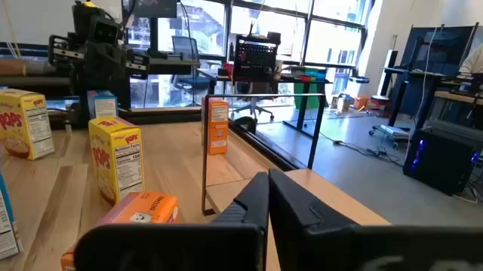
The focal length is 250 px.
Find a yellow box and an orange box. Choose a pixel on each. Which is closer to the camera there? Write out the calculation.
Yellow box: at (26, 135), depth ≈ 44.7 cm
Orange box: at (145, 207), depth ≈ 17.8 cm
Comparison: 17.8 < 44.7
Closer: orange box
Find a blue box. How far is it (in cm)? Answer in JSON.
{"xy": [101, 98], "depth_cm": 50.1}
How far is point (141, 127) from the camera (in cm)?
69.2
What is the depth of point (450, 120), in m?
2.638
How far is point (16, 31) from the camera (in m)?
2.439
